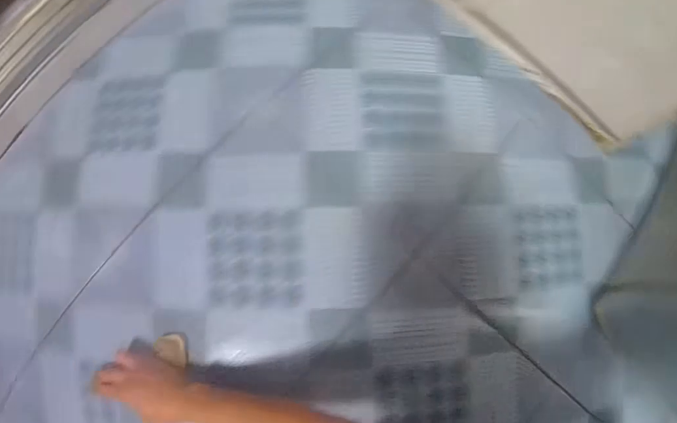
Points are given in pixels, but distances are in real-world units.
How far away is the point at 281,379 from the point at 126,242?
288mm

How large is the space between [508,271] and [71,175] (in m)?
0.680

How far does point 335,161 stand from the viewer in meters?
0.562

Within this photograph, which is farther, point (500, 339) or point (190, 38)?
point (190, 38)

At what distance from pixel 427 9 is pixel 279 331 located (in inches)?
22.12

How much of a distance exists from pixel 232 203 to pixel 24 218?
36.2 centimetres

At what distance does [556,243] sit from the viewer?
568 mm

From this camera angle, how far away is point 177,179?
546 millimetres

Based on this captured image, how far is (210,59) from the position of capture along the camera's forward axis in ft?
1.941

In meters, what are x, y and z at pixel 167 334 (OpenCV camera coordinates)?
(-0.234, 0.166, 0.492)

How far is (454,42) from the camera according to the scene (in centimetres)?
60.6

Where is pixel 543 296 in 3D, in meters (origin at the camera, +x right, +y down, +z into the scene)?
(0.309, 0.133, 0.550)

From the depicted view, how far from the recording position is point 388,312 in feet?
1.714

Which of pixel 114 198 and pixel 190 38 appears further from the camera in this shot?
pixel 190 38

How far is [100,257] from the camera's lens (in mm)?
510

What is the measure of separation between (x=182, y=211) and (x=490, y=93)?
0.501m

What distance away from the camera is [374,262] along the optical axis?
1.765 feet

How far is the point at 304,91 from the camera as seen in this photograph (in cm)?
58.6

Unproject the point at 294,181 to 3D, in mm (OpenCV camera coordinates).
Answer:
(-61, -42, 556)

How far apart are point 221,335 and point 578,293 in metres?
0.543
